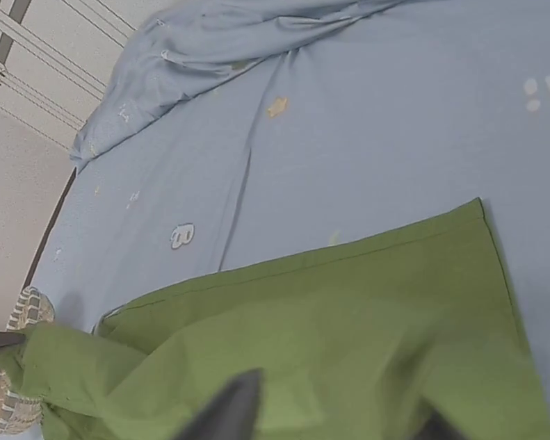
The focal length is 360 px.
Tell me: the spot at (518, 266) or the spot at (227, 240), which is nearer the camera? Tell me briefly.

Closer: the spot at (518, 266)

Report the depth value at the spot at (2, 272). In inches, please. Tell me briefly.

The camera is 91.8 inches from the spot at (2, 272).

Tell me the distance between the camera and the spot at (141, 325). In inches, please. Tell me briefly.

15.4 inches.

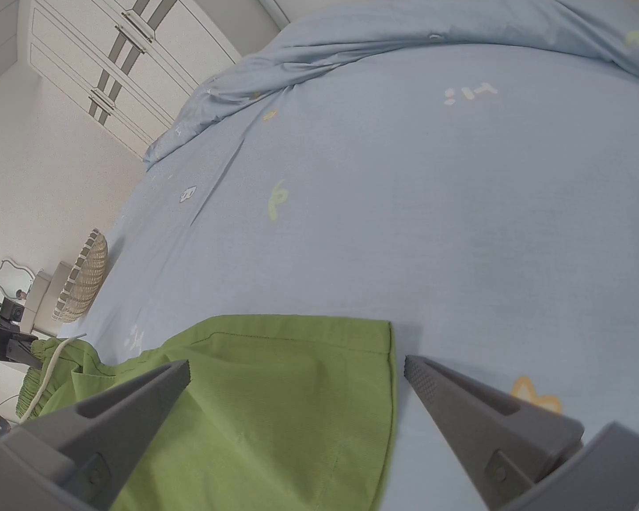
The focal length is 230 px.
Tell me: the spot at (167, 78) or the spot at (454, 100), which is nearer the camera? Tell me briefly.

Closer: the spot at (454, 100)

Report the depth value at the spot at (336, 174). In inches, please. Tell me briefly.

The camera is 7.0 inches from the spot at (336, 174).

Tell me the distance between the camera and the spot at (203, 83). In inches, please. Tell me briefly.

32.8 inches.

